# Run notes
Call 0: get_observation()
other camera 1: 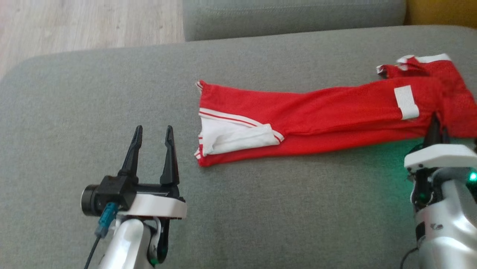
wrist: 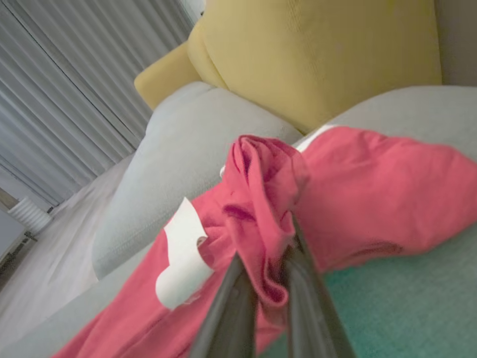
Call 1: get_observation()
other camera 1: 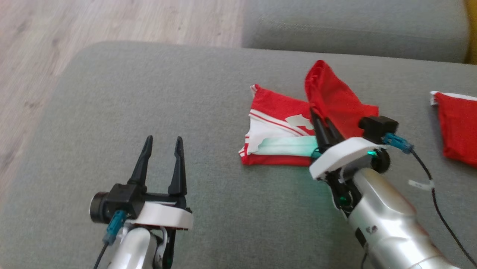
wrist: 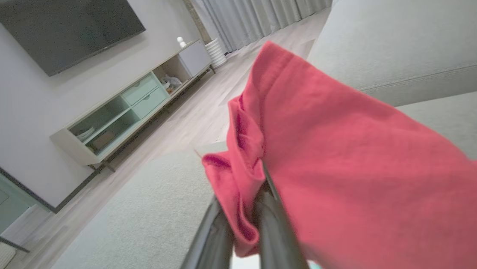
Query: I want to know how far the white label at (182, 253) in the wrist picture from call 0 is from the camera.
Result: 0.12m
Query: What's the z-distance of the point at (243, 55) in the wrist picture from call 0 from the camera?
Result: 0.75m
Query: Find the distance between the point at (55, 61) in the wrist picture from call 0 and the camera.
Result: 3.02m
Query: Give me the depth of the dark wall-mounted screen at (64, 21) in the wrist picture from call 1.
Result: 1.86m
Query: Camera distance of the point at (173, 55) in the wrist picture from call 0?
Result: 2.50m
